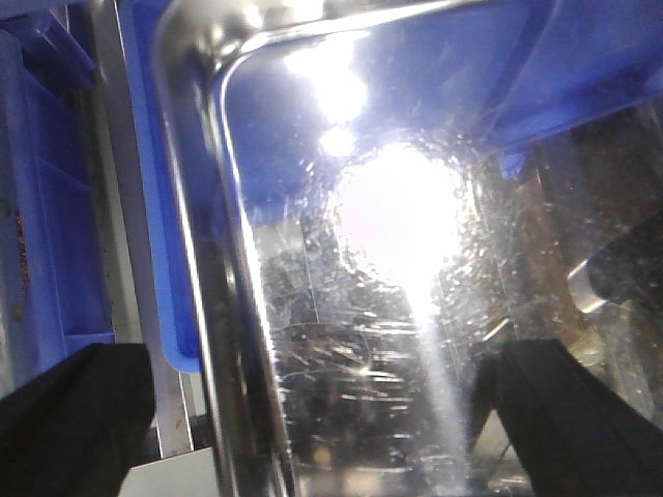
**Question:** i need the depth for the surface at (598, 244)
**Answer:** 15.2 cm

**Question:** i need the depth for the surface at (127, 439)
**Answer:** 10.2 cm

**Question:** i need the depth for the surface at (449, 312)
**Answer:** 14.4 cm

**Question:** i need the depth for the surface at (649, 246)
**Answer:** 15.1 cm

**Question:** i need the depth for the surface at (563, 157)
**Answer:** 15.8 cm

